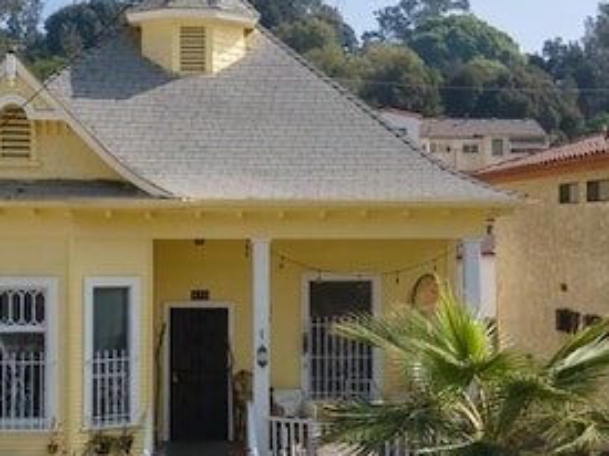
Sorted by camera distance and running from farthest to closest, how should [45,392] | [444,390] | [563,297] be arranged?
1. [563,297]
2. [45,392]
3. [444,390]

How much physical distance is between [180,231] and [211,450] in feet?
11.0

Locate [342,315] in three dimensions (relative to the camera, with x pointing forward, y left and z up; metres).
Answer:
(16.76, -0.58, -1.37)

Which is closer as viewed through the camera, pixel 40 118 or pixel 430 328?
pixel 430 328

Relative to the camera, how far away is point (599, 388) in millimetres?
10602

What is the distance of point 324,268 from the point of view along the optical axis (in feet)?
54.9

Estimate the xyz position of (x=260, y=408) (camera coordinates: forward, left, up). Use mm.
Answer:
(14441, 602, -2461)

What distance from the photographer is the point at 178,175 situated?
15200 millimetres

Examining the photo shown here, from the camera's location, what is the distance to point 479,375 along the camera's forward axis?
10393 millimetres

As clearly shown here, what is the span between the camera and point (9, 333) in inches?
537

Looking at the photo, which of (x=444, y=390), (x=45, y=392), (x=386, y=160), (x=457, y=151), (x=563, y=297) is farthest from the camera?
(x=457, y=151)

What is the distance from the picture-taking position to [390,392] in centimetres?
1634

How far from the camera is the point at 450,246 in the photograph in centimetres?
1665

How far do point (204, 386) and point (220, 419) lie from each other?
0.57 m

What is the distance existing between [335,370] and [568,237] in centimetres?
731

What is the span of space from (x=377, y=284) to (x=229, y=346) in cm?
250

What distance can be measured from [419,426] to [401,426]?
17cm

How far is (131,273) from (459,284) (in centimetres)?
505

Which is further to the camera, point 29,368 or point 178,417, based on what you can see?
point 178,417

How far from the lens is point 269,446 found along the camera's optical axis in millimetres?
14250

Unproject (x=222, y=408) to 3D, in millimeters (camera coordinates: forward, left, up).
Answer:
(16435, 1271, -2811)

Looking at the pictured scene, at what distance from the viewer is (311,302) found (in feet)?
54.6

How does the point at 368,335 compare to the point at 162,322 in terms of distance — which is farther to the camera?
the point at 162,322
